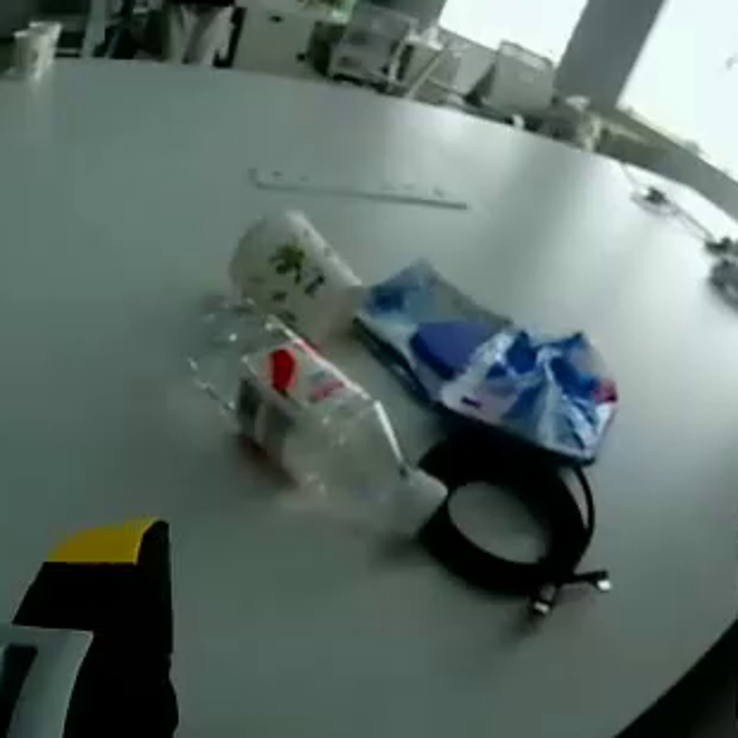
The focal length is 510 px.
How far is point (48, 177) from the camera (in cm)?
39.0
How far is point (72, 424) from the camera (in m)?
0.22
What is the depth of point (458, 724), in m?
0.17
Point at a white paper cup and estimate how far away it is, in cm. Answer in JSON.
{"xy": [286, 270], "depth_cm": 32.6}
